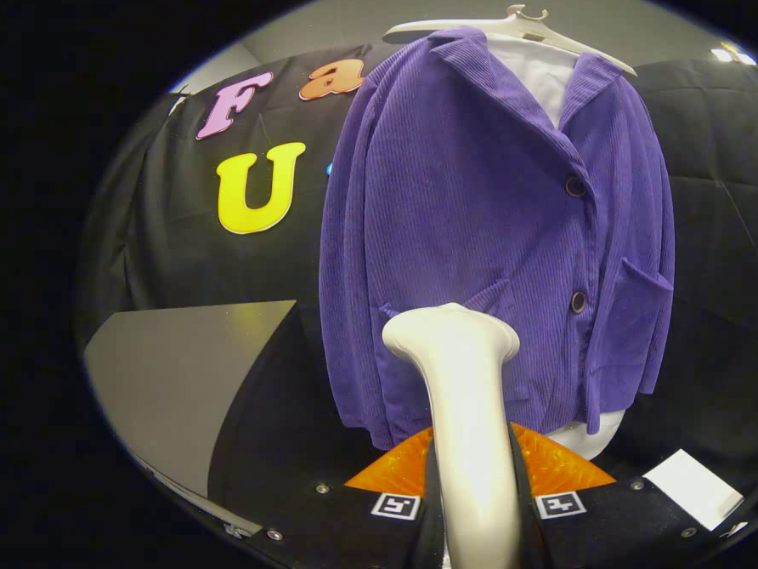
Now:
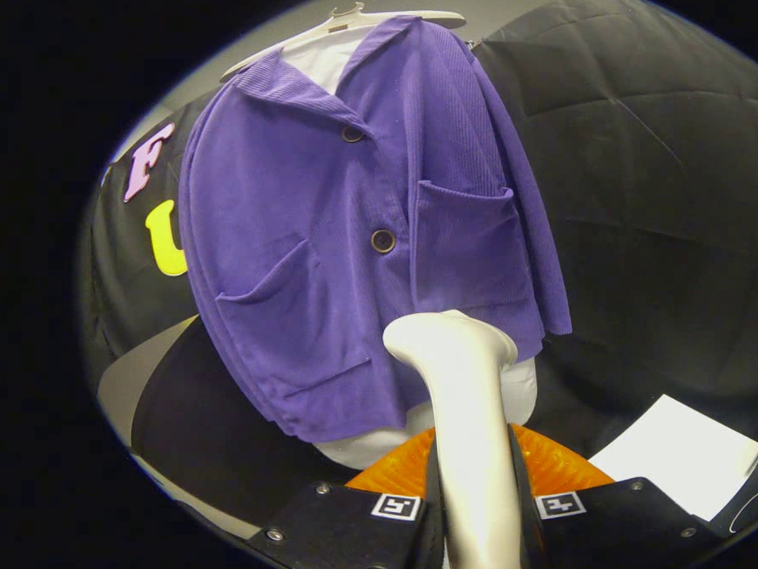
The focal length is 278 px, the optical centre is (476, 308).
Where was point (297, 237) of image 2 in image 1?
[499, 274]
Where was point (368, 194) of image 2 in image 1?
[582, 257]
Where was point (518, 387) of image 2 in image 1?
[603, 431]
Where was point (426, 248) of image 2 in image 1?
[605, 316]
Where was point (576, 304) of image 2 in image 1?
hidden
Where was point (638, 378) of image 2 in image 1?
[665, 432]
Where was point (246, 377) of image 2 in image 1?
[371, 392]
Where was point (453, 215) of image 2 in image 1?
[635, 295]
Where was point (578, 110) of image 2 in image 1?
[683, 184]
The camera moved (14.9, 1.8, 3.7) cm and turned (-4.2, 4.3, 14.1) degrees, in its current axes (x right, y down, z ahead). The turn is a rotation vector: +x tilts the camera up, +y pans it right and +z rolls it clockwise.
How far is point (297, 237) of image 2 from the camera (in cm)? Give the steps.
Same point in image 1: (499, 274)
Lens distortion: too large to triangulate
Depth ~ 20.2 cm
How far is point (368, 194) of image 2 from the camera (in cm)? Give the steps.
Same point in image 1: (582, 257)
Lens distortion: too large to triangulate
Depth ~ 20.3 cm
